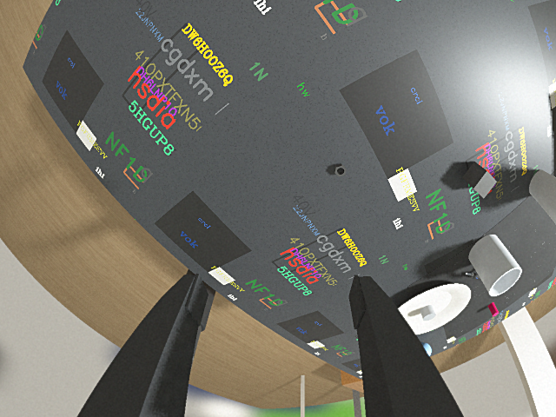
From the camera's point of view, is the cylinder at pixel (427, 313) more than 21 centimeters away?
Yes.
When you look at this picture and think about how far things are from the camera, which would you say is nearer, the mug at pixel (494, 265) or the block at pixel (479, 179)?
The block.
Determine the distance from the block at pixel (479, 179) to point (308, 148). A rough figure will do.
Approx. 23 centimeters.
Is the nut at pixel (340, 173) nearer to the camera than point (373, 44), or the other way round?
Point (373, 44).
Looking at this photo, what's the depth of point (266, 274)? A rough figure will do.
Approx. 40 centimeters.
Distance from camera to point (50, 230): does it exceed 120 centimeters?
Yes.
Camera-to-point (433, 301) range? A rough figure will do.
Approx. 42 centimeters.
